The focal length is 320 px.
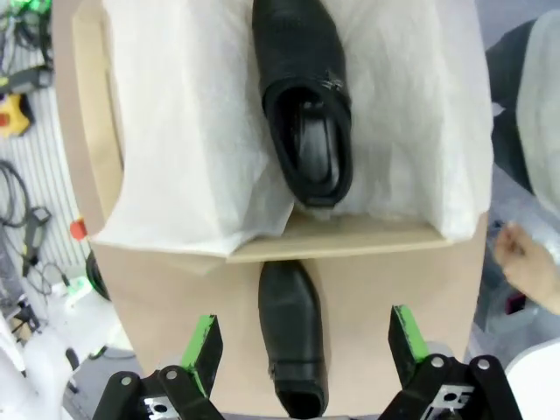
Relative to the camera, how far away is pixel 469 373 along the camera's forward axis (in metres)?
0.079

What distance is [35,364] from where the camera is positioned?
421 millimetres

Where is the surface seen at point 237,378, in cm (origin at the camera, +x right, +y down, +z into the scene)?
(-7.3, 28.4, 50.9)

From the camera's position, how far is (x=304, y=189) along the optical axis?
0.287m

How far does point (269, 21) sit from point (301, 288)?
0.996 feet

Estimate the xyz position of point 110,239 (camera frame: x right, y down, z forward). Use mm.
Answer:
(-174, 22, 296)

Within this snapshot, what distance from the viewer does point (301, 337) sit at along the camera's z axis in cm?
37.8

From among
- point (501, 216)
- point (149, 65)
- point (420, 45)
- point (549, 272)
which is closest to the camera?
point (420, 45)

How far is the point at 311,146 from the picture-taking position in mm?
273

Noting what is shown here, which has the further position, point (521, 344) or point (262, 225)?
point (521, 344)

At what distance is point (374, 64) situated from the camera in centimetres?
30.3

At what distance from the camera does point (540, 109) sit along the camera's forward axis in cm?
31.7

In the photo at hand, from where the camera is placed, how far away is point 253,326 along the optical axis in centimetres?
46.2

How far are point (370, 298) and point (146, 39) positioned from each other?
1.370ft

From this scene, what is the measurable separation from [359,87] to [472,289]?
0.317 m

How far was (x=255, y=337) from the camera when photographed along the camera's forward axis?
46.8cm

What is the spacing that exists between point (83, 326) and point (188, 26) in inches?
23.74

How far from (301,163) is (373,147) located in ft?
0.360

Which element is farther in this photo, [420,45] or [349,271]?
[349,271]

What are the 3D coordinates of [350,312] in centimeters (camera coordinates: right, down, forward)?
(10.1, 13.4, 42.6)

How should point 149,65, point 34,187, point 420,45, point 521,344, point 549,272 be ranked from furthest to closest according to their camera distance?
point 521,344
point 34,187
point 549,272
point 149,65
point 420,45

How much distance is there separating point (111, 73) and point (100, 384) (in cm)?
261.1
